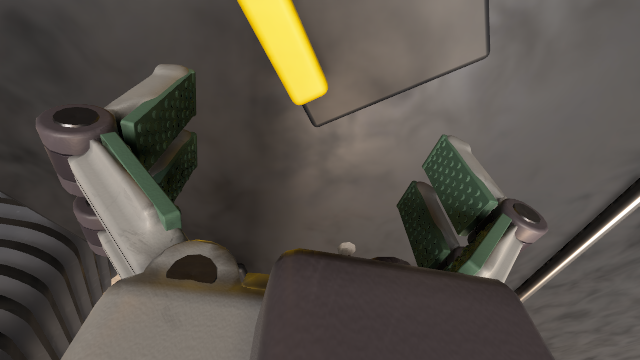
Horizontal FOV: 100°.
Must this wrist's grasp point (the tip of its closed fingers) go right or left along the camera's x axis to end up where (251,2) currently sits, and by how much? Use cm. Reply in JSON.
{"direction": "left", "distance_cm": 2.7}

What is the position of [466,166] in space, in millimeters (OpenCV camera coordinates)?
(60, -5, 110)

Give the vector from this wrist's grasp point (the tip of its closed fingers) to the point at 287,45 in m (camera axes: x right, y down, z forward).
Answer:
(-0.013, -0.049, -0.007)

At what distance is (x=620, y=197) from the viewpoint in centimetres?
31.9

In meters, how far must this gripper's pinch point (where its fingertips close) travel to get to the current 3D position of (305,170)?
0.137

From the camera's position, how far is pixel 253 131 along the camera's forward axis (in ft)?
0.786

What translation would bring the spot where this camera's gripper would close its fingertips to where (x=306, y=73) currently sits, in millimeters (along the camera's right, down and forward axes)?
(-4, -39, 2)

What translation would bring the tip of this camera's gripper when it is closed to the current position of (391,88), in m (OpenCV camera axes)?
(0.045, -0.039, 0.025)

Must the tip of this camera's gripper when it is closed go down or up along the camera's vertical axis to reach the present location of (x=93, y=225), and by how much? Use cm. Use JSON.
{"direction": "down", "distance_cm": 2.9}

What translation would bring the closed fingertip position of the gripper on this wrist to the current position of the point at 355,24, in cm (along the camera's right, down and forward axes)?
(2.1, -6.4, 0.3)

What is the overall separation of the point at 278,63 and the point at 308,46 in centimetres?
1.7

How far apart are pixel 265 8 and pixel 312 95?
4.5 centimetres

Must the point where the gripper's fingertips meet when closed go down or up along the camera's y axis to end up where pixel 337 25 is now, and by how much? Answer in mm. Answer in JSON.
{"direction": "up", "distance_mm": 64}

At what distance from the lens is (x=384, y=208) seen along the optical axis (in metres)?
0.314

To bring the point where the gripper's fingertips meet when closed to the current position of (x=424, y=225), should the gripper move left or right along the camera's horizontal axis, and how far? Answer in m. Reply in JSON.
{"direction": "right", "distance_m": 0.053}

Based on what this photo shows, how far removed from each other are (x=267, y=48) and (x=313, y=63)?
23 millimetres

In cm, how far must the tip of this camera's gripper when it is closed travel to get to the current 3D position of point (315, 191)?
15.7

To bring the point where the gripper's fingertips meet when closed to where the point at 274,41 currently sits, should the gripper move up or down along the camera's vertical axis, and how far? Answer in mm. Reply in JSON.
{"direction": "up", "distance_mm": 50}

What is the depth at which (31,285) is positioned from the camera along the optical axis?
46.0 cm

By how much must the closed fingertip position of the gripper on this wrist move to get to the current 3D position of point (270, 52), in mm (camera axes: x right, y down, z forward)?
(-21, -46, -5)
